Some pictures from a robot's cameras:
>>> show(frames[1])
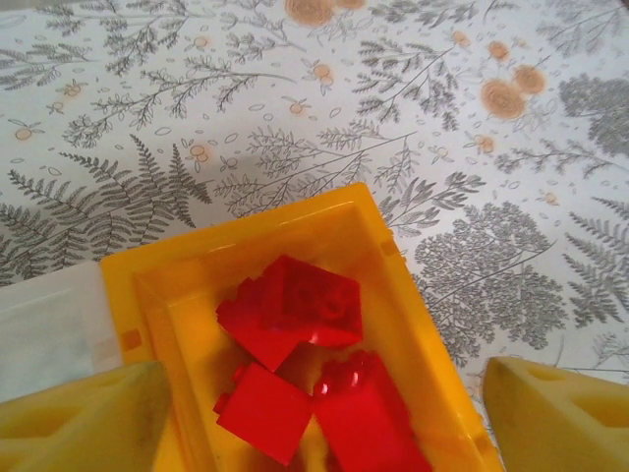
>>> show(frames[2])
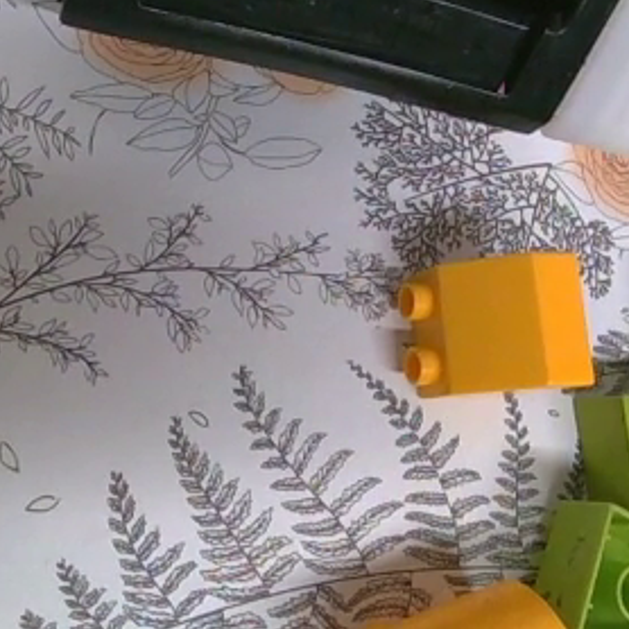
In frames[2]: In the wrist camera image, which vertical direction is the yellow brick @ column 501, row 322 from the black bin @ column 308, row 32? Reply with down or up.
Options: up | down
down
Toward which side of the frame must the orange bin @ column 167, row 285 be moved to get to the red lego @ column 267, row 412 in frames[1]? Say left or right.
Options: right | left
right
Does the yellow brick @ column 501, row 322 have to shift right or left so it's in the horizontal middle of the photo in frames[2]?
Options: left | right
left
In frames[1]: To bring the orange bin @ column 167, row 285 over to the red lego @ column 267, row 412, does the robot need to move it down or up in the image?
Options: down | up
down
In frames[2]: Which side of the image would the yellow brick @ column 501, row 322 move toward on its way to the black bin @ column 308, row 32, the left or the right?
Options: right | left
left
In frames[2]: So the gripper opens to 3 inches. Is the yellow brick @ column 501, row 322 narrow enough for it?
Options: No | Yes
Yes
